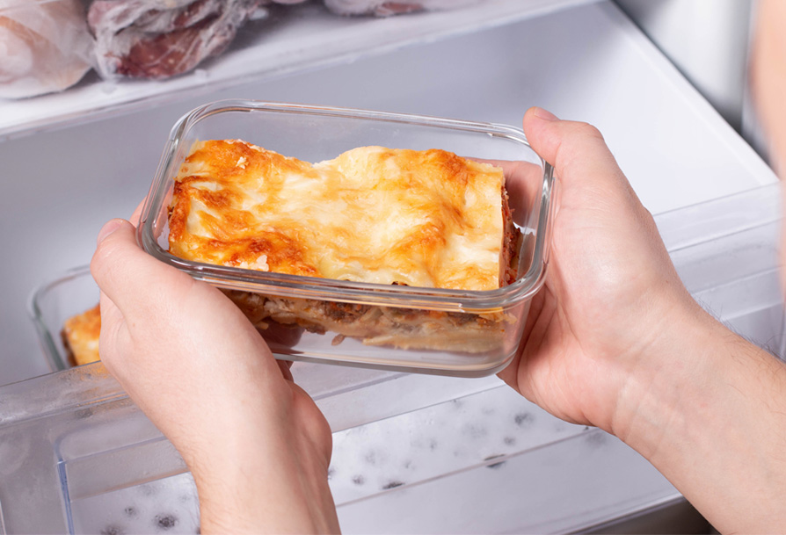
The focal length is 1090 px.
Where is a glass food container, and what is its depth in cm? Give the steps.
Pixel: (371, 297)
Endpoints: (160, 163), (533, 293)
Size in pixels = sqrt((533 - 160)**2 + (293 - 163)**2) = 395 px
Physical size ~ 18.5 cm
Depth = focal length * physical size / size in pixels = 1090 * 18.5 / 395 = 51.1 cm
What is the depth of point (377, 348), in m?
0.502
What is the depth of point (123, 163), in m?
0.692
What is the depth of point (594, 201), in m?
0.550
